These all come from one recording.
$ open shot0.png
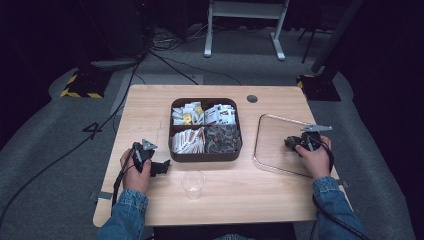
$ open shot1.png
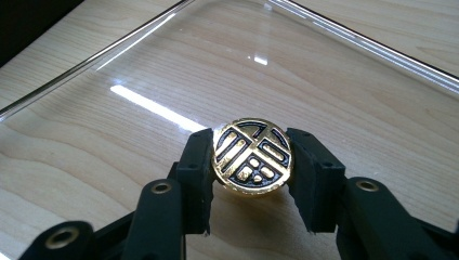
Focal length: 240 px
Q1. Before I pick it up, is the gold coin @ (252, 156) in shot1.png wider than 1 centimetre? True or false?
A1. true

